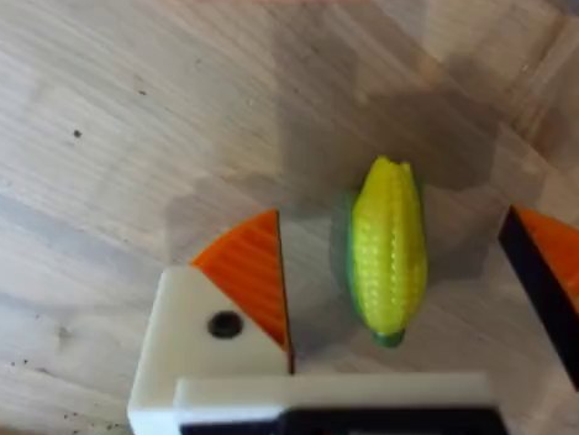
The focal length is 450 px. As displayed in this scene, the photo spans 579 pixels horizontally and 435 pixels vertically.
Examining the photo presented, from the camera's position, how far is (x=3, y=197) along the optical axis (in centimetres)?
18.8

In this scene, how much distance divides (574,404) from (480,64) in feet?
0.807

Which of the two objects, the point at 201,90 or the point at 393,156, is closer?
the point at 201,90

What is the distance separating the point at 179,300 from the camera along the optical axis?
128 millimetres

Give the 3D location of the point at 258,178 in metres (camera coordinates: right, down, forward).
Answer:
(-0.014, -0.018, 0.203)

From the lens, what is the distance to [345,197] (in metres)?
0.214

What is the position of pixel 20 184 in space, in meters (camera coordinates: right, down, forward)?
(-0.112, -0.014, 0.187)

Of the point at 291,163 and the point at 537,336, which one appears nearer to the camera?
the point at 291,163

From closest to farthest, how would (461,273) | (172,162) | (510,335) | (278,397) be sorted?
(278,397)
(172,162)
(461,273)
(510,335)

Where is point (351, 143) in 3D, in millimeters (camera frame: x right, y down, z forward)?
(28, -33, 204)

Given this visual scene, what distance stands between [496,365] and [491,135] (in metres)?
0.146

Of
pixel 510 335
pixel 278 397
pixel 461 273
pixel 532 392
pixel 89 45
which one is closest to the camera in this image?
pixel 278 397

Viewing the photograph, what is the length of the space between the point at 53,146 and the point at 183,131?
52mm

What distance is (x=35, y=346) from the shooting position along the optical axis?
21.7 cm

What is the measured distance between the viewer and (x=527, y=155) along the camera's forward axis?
0.728 ft

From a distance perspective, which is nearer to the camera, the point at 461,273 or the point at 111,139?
the point at 111,139

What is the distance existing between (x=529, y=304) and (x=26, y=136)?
0.885ft

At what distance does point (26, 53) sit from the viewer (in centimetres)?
16.9

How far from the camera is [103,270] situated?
0.207m

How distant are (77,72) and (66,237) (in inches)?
2.82

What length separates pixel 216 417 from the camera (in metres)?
0.096

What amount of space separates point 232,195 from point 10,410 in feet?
0.531

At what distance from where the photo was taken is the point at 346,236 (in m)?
0.222
